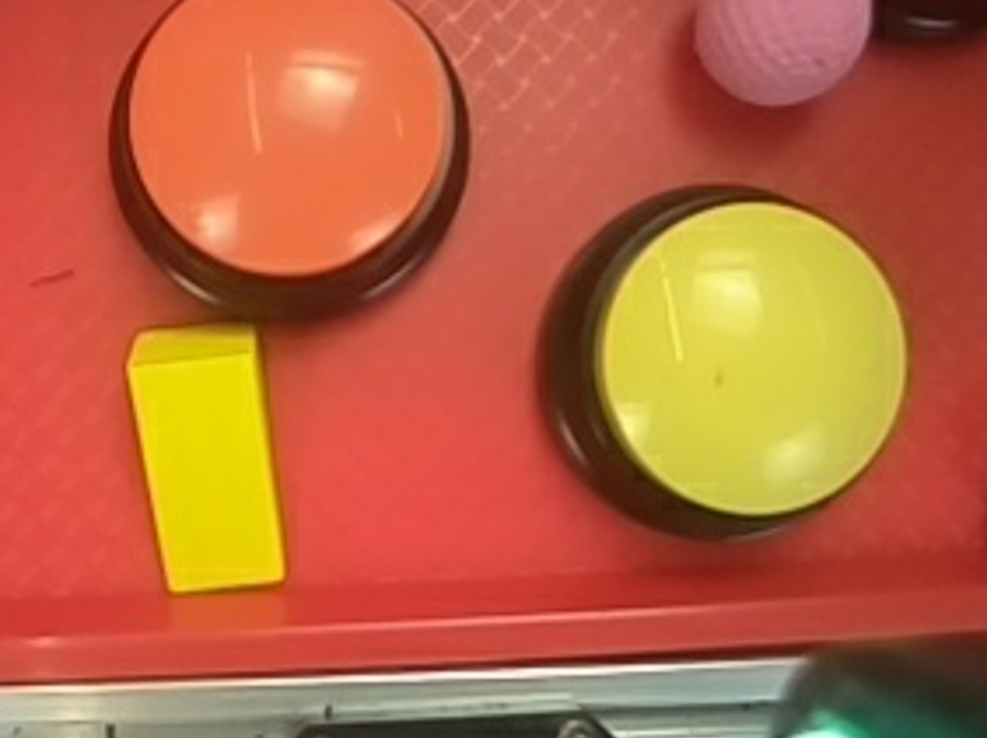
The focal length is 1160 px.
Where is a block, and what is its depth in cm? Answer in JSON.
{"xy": [208, 456], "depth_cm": 27.2}
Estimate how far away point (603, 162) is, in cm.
29.4
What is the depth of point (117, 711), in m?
0.276
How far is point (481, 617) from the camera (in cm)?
27.1
